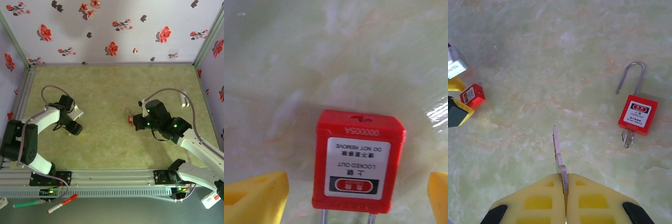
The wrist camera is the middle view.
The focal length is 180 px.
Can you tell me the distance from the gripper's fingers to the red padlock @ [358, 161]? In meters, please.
0.016 m

